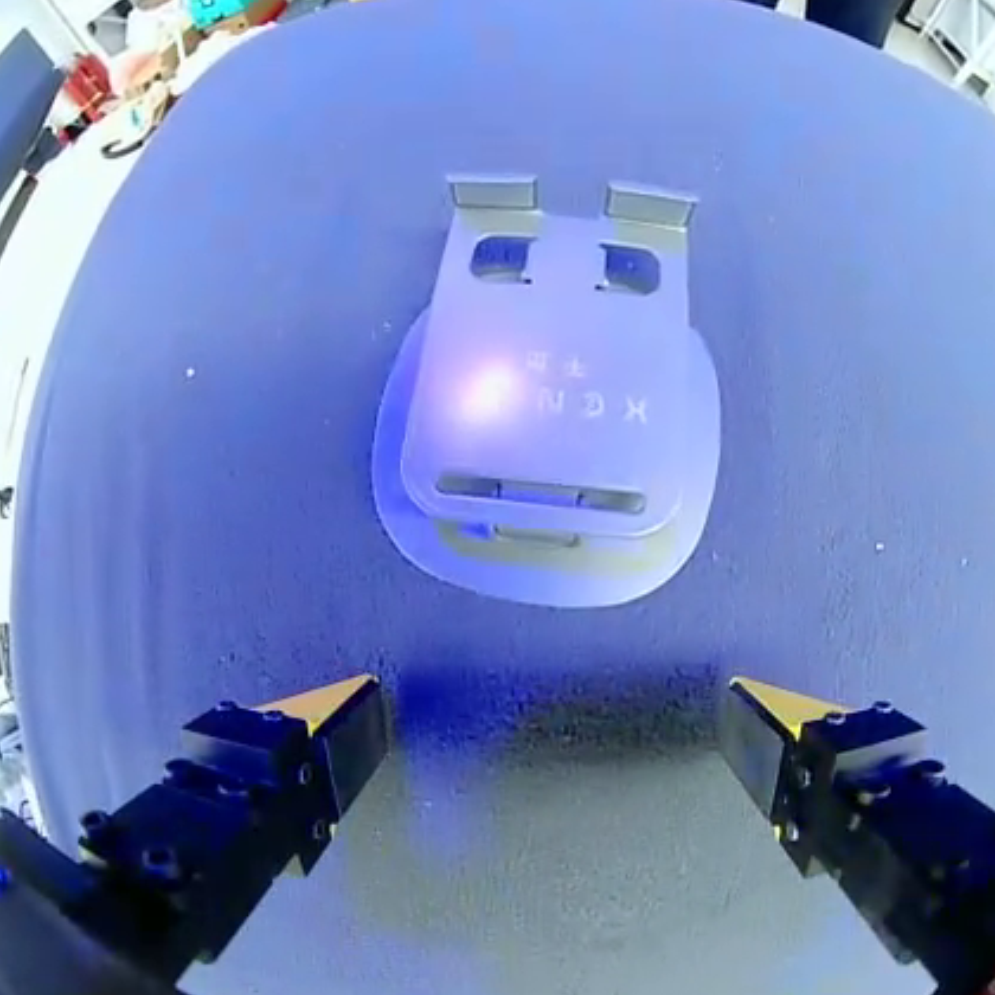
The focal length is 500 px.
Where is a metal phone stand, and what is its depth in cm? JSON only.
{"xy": [548, 403], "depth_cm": 10.0}
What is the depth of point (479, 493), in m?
0.101
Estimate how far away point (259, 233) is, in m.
0.127
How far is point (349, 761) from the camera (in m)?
0.083
